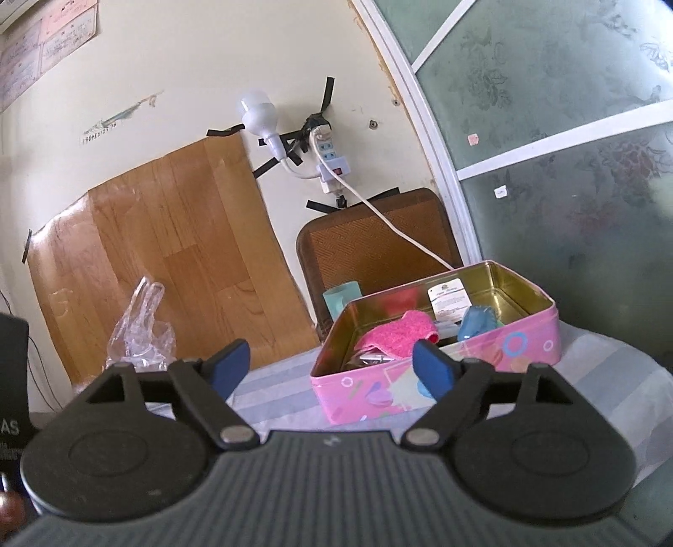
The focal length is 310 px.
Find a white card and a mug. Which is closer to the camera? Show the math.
White card: pixel (449, 298), depth ≈ 52.5 cm
Mug: pixel (340, 295), depth ≈ 61.1 cm
Comparison: 52.5 < 61.1
Closer: white card
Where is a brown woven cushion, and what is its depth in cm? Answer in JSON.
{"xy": [344, 245], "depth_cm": 67.1}
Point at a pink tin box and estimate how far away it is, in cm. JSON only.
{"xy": [382, 390], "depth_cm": 31.3}
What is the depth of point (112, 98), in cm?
60.4
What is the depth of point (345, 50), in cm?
66.9
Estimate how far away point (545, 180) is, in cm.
38.2
